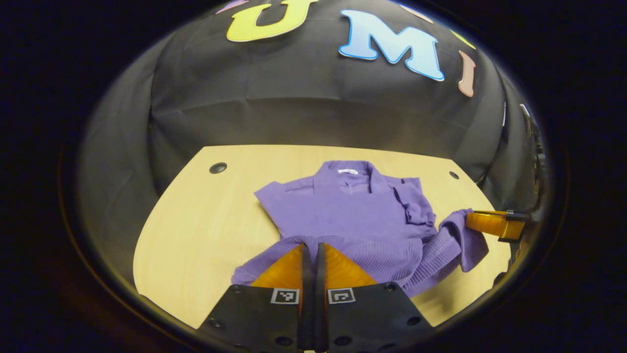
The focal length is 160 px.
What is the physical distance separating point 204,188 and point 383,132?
1.980ft

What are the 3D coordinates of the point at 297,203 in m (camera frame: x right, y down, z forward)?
(-0.031, 0.049, 0.301)

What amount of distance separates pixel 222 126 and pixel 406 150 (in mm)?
740

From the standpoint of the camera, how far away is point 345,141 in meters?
0.532

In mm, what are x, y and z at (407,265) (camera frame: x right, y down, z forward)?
(110, 113, 134)

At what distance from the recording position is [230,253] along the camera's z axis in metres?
0.216

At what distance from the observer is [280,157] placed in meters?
0.473

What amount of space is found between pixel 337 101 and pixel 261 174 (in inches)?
13.55

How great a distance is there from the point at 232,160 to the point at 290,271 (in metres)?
0.455

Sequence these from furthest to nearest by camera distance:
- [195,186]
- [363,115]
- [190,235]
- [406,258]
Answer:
[363,115], [195,186], [190,235], [406,258]

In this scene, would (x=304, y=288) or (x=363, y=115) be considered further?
(x=363, y=115)

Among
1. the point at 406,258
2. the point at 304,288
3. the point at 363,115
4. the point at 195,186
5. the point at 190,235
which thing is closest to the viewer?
the point at 304,288

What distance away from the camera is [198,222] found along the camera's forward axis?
0.835ft

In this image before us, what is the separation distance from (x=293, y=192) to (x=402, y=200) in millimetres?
243

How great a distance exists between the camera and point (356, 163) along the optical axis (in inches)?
16.81

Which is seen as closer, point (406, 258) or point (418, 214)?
point (406, 258)

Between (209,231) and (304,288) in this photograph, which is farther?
(209,231)

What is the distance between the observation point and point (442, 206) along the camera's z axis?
33.4 cm

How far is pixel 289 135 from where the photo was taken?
1.715ft

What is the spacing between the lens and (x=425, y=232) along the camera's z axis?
0.242 meters

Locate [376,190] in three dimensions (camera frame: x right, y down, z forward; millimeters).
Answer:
(146, 25, 339)

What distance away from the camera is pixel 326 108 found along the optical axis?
0.458 meters

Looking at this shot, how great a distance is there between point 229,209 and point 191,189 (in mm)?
157
